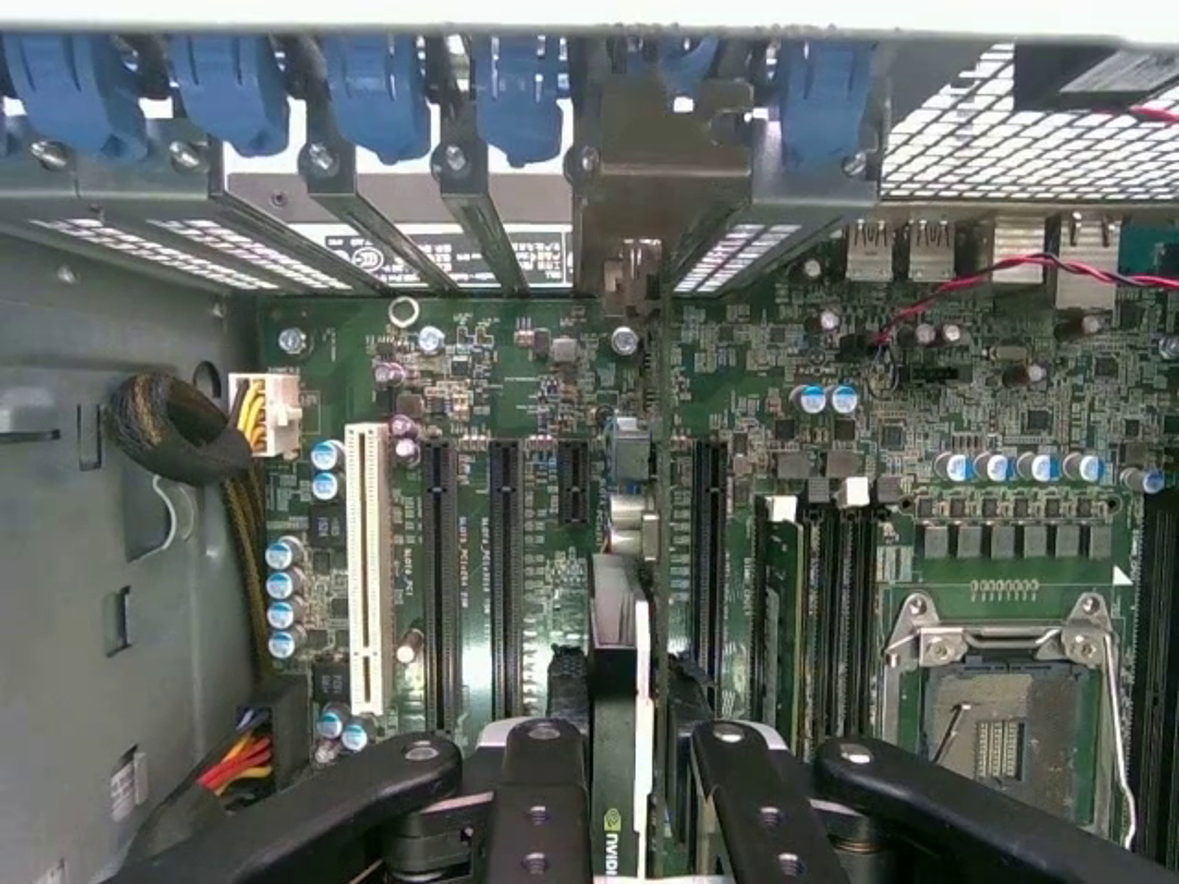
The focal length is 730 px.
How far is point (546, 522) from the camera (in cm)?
22.4
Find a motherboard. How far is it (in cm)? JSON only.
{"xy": [535, 369], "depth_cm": 22.1}
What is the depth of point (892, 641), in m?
0.23
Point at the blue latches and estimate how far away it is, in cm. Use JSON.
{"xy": [378, 93], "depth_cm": 9.5}
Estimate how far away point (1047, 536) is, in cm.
22.6
